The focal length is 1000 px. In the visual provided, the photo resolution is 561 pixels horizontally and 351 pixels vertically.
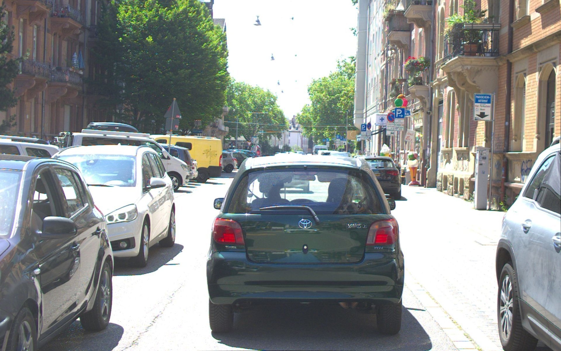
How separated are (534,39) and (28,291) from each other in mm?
21608

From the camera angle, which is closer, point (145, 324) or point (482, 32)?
point (145, 324)

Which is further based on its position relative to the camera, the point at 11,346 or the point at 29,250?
the point at 29,250

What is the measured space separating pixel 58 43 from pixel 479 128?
29.6 meters

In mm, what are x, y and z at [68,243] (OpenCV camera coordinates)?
(-1492, 501, 7097)

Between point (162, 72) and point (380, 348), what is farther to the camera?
point (162, 72)

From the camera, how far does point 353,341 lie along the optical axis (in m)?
8.14

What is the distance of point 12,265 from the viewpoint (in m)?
6.05

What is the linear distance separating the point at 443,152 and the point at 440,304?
33.4m

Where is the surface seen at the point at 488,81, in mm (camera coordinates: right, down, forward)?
(5962, -2539, 28375)

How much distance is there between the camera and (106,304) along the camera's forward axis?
8.41 metres

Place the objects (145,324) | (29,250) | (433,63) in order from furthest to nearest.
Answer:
(433,63) → (145,324) → (29,250)

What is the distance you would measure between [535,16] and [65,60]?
124ft

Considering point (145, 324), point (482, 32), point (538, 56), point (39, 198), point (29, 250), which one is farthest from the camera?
point (482, 32)

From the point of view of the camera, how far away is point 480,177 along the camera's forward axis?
3189 centimetres

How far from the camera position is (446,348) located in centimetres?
795

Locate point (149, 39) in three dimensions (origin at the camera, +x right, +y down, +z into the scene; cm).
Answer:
(-796, -808, 6181)

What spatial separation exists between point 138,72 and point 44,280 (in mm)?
60029

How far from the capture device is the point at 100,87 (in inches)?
2622

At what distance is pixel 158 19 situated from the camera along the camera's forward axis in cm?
6113

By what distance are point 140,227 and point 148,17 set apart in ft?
163

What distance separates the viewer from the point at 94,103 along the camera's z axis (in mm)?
65831

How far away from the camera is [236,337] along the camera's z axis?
320 inches
